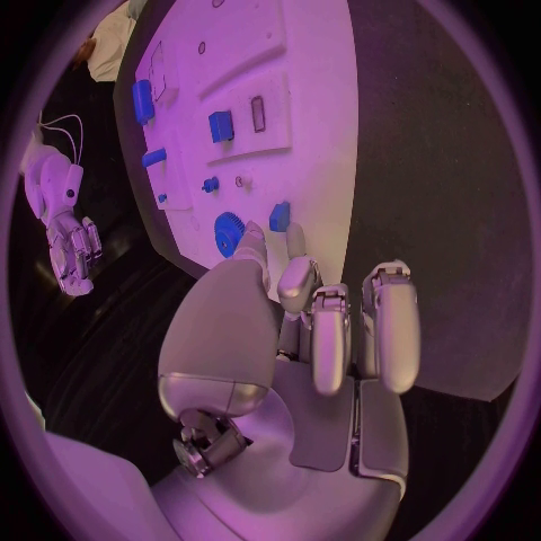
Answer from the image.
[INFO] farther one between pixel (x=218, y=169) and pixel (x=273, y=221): Pixel (x=218, y=169).
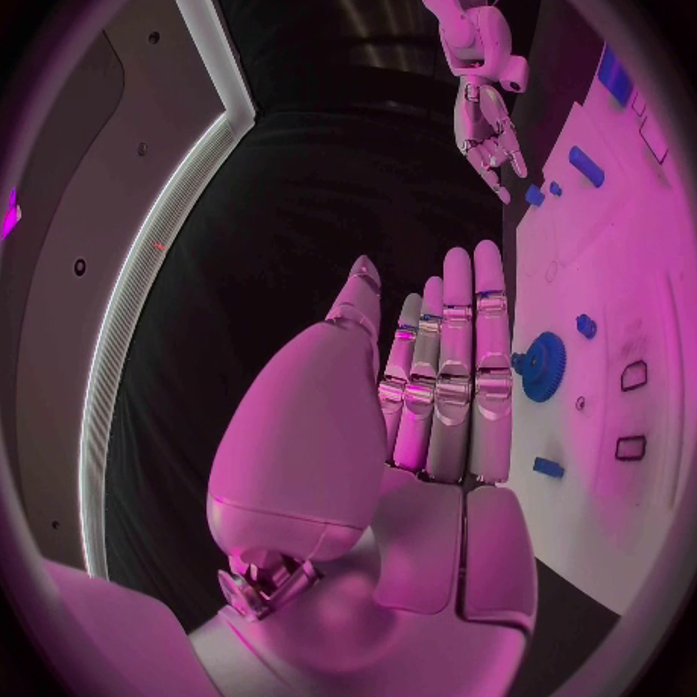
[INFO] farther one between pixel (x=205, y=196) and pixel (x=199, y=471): Pixel (x=205, y=196).
